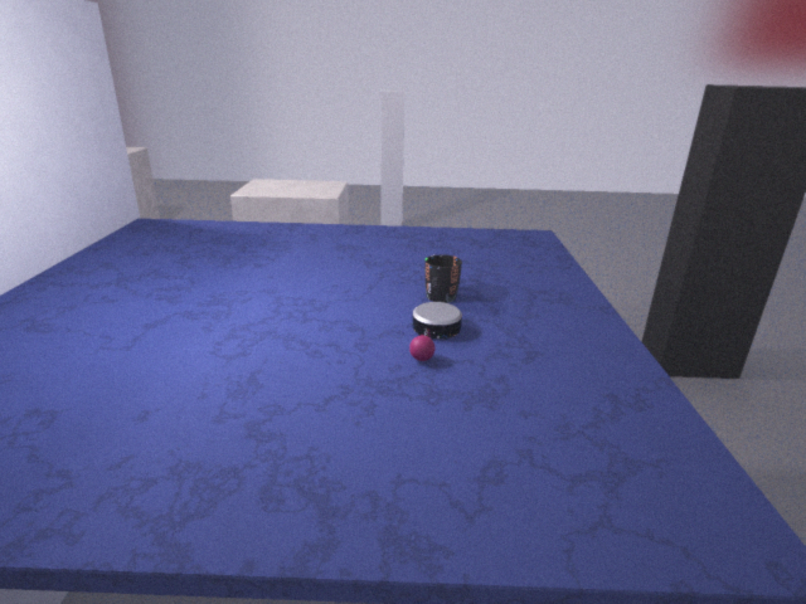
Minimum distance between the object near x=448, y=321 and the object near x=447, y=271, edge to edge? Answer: approximately 63 millimetres
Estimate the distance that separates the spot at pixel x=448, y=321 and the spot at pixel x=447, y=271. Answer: approximately 143 millimetres
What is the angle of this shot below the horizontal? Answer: approximately 25 degrees
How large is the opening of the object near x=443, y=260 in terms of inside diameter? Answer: approximately 66 millimetres
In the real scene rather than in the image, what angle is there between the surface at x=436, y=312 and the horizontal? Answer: approximately 0 degrees
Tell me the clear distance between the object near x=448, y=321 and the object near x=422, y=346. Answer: approximately 43 millimetres
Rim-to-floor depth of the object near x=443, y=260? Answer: approximately 74 millimetres
